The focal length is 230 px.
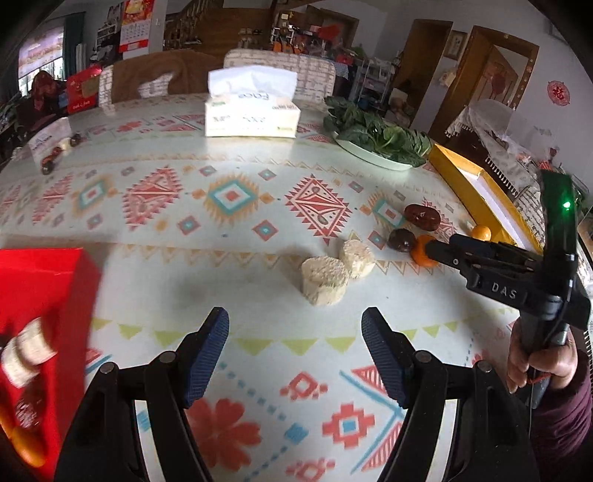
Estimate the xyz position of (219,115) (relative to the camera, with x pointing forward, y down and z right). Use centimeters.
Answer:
(26.5, -18.8, -10.7)

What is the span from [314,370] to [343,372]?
2.1cm

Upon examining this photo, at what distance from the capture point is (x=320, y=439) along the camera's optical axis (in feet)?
0.349

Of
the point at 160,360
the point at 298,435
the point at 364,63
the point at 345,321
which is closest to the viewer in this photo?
the point at 160,360

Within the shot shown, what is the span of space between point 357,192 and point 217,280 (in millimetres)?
200

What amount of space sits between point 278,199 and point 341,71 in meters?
2.800

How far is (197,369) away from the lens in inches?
2.78

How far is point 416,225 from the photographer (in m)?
0.258

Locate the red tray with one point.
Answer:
[40, 293]

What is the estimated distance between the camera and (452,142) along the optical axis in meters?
1.374

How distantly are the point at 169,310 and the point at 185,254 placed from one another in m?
0.050

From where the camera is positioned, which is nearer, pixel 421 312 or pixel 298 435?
pixel 298 435

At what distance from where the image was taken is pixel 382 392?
13.2 cm

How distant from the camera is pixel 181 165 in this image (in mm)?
242

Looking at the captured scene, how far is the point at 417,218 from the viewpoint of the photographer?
24.5 cm

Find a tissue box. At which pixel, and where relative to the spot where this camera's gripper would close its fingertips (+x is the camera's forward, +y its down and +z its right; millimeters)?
[251, 107], offset (141, -235, -61)

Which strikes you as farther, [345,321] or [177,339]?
[345,321]

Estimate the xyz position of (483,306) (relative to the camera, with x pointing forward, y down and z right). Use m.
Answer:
(0.200, 0.068, 0.227)

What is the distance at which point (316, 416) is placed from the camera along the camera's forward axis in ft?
0.383
